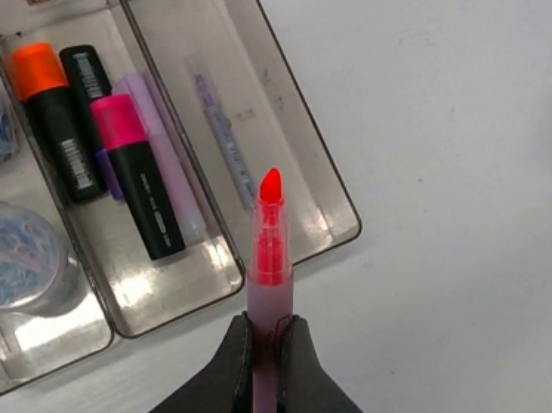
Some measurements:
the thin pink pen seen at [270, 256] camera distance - 5 inches
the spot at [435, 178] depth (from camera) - 17 inches
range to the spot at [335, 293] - 16 inches
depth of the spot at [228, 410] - 3 inches
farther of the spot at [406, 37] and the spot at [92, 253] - the spot at [406, 37]
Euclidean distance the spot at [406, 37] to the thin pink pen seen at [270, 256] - 15 inches
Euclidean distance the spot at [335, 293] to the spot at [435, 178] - 5 inches
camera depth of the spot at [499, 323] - 16 inches
